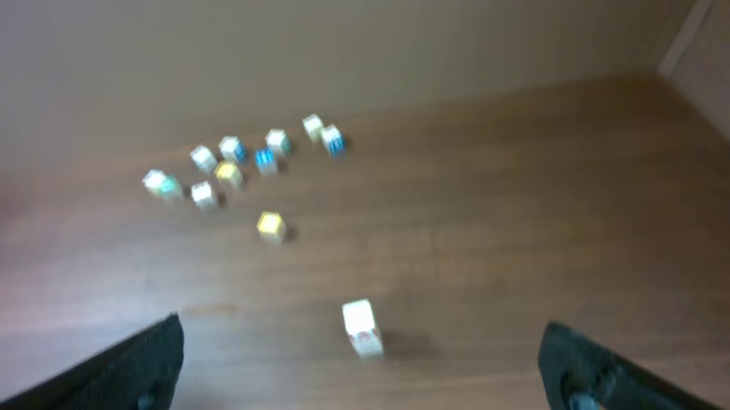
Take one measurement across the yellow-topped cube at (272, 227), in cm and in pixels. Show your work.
Actual size ~ 4.3 cm
Endpoints: (257, 227), (285, 227)
Size in pixels = 285 - 257 = 28 px
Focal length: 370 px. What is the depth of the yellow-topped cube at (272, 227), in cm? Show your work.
Depth = focal length * actual size / size in pixels = 370 * 4.3 / 28 = 56.8 cm
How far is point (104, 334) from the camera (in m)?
0.533
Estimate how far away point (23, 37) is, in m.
0.588
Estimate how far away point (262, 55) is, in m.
0.640
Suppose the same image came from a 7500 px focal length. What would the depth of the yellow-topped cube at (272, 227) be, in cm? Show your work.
Depth = focal length * actual size / size in pixels = 7500 * 4.3 / 28 = 1151.8 cm
